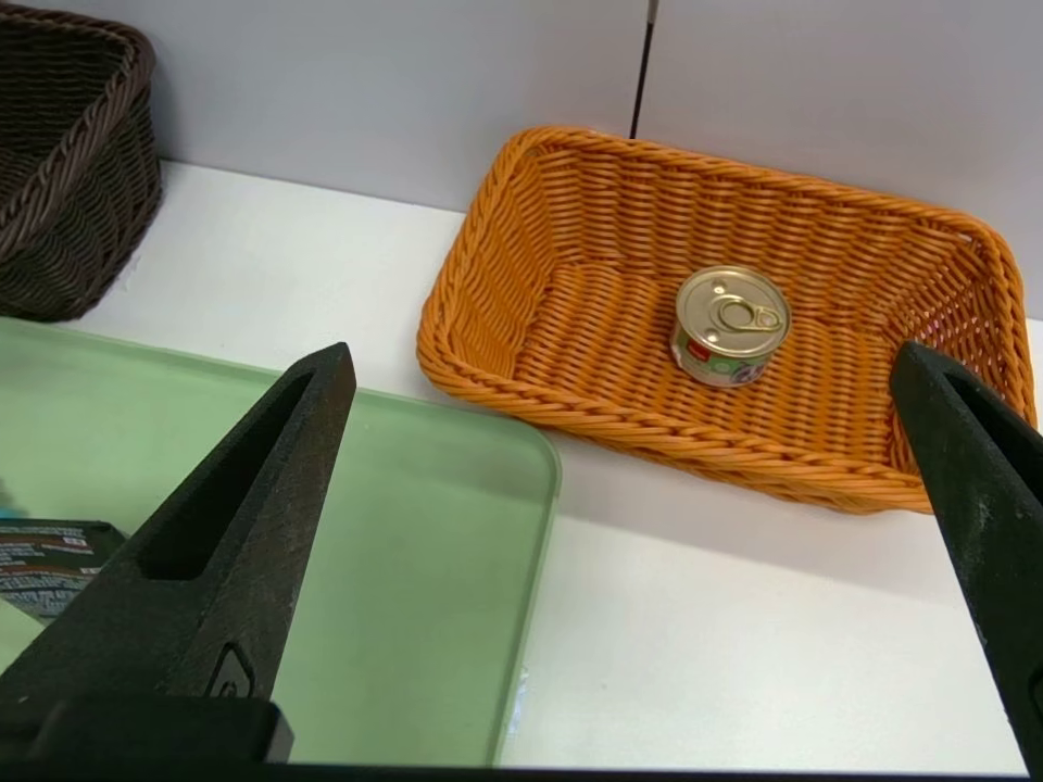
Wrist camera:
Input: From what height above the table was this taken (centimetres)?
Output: 35.9 cm.
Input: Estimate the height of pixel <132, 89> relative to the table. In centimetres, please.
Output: 10.2 cm.
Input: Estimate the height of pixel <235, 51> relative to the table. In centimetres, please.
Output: 10.1 cm.
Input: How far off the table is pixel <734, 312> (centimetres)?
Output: 4.7 cm.
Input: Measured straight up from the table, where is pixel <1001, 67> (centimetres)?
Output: 16.5 cm.
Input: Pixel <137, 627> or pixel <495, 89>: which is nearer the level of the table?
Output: Pixel <495, 89>.
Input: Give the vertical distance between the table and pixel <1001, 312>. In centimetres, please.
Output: 8.6 cm.
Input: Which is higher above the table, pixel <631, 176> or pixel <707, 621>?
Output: Pixel <631, 176>.
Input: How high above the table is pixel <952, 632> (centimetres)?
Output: 0.0 cm.
